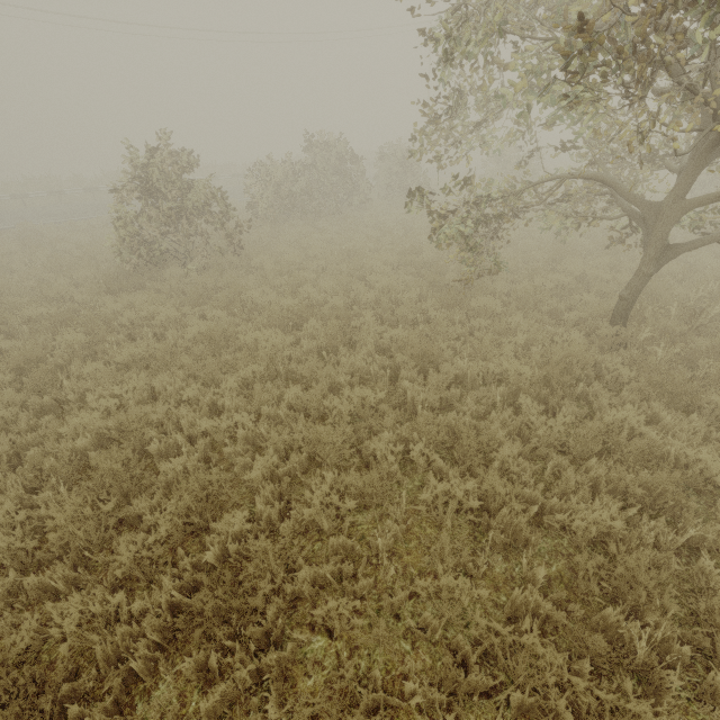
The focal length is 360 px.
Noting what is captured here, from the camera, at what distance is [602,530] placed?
138 inches

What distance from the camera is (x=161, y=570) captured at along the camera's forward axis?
376 centimetres

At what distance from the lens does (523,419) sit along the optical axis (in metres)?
5.15

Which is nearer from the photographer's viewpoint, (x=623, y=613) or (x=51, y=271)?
(x=623, y=613)

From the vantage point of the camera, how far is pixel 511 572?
3.60 meters

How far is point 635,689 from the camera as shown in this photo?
9.27ft

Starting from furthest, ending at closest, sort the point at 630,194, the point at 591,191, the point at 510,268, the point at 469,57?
the point at 510,268 → the point at 591,191 → the point at 630,194 → the point at 469,57

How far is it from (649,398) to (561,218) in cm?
409

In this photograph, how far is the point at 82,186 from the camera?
85.6 ft

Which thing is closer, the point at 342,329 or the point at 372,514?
the point at 372,514

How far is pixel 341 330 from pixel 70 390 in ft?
16.2

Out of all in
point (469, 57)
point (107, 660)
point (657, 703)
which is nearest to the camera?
point (657, 703)

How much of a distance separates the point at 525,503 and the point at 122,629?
157 inches

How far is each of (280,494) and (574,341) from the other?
523cm

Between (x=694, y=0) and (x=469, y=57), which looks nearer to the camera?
(x=694, y=0)

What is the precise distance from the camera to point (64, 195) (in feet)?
84.0

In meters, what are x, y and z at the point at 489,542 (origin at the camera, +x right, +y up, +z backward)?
(1.28, -1.81, -3.56)

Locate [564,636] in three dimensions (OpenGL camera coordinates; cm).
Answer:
(166, -224, -292)

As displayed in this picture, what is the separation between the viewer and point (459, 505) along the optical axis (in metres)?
4.25

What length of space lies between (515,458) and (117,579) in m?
4.53

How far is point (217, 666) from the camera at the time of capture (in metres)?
2.84
